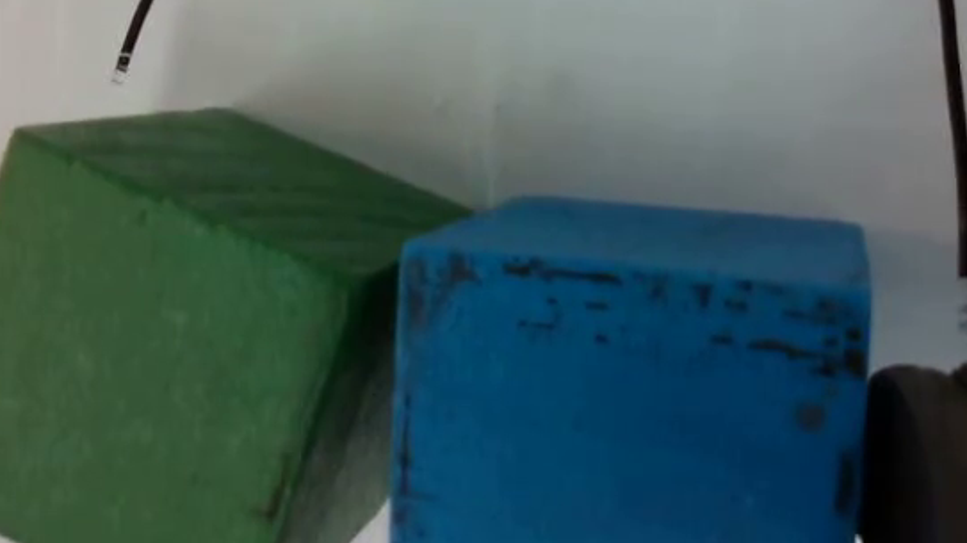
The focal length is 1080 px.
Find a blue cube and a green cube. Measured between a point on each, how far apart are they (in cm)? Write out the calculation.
Blue cube: pixel (625, 374), depth ≈ 11.0 cm
Green cube: pixel (178, 317), depth ≈ 12.7 cm
Difference in the image plane ≈ 5.1 cm
Depth difference = 12.7 - 11.0 = 1.7 cm
Total distance = √(difference in the image plane² + depth difference²) = √(5.1² + 1.7²) = 5.4 cm
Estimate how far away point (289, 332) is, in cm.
12.3
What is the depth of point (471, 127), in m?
0.17
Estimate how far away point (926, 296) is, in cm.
15.1
